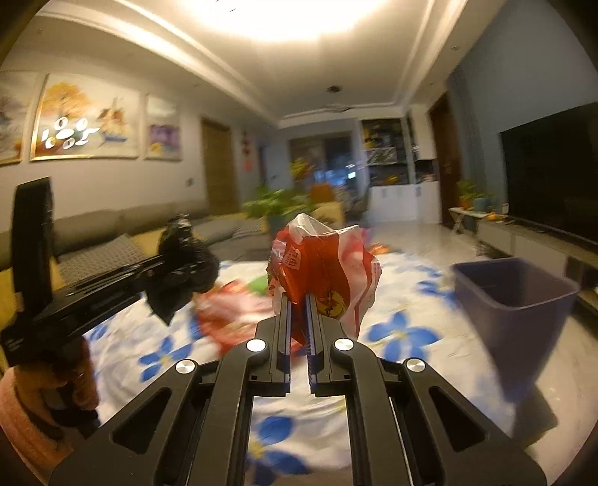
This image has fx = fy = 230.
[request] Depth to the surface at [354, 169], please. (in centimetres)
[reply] 470.8 centimetres.
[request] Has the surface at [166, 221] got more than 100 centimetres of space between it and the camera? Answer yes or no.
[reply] Yes.
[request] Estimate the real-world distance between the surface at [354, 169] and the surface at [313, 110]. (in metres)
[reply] 1.548 metres.
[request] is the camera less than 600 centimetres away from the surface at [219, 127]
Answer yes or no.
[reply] Yes.
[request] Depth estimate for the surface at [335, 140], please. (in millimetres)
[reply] 4676 millimetres.
